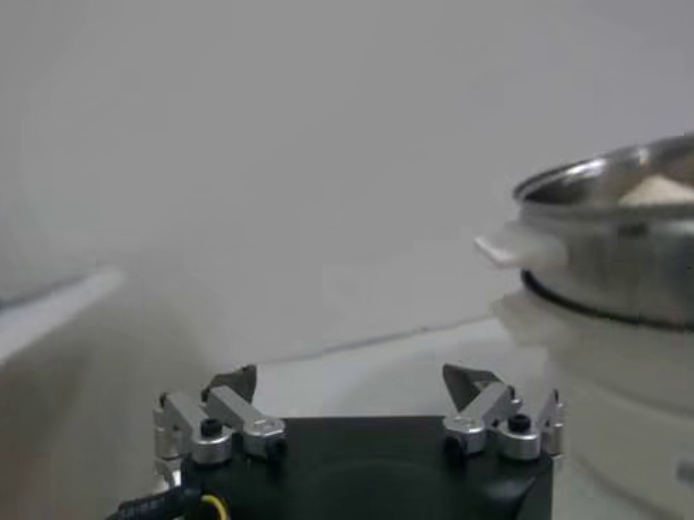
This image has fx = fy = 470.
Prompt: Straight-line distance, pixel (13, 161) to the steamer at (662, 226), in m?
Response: About 0.766 metres.

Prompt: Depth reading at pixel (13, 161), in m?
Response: About 0.642 metres.

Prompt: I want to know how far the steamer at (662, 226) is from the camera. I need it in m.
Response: About 0.253 metres.

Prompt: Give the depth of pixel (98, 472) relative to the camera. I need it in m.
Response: About 0.754 metres.

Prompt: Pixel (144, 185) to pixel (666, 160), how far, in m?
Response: About 0.625 metres.

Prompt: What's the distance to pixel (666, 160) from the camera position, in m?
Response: About 0.449 metres.

